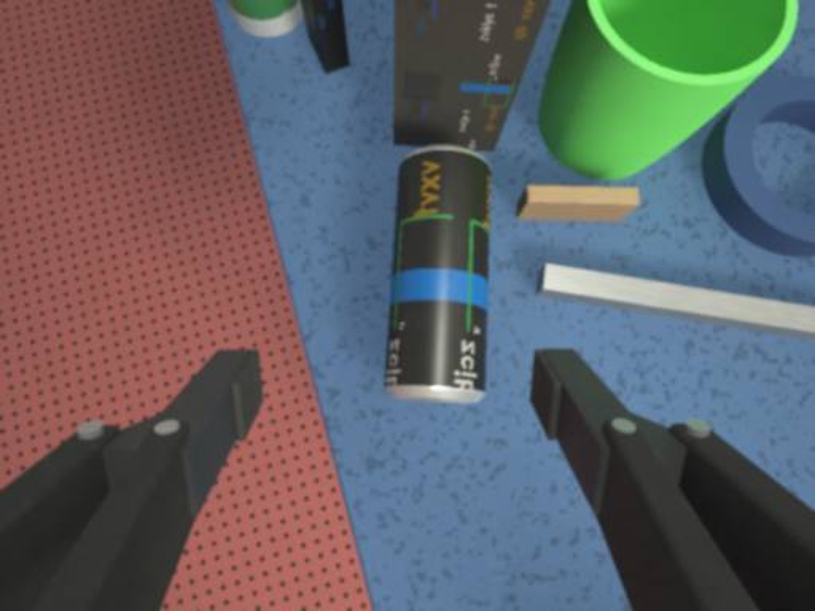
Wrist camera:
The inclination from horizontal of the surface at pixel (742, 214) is 89°.
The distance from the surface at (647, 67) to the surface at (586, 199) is 84 millimeters.
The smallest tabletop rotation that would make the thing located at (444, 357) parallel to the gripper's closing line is 87°.
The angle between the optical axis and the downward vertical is 13°.
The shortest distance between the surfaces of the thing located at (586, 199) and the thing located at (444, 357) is 21 millimeters.
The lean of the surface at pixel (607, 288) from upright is 89°.
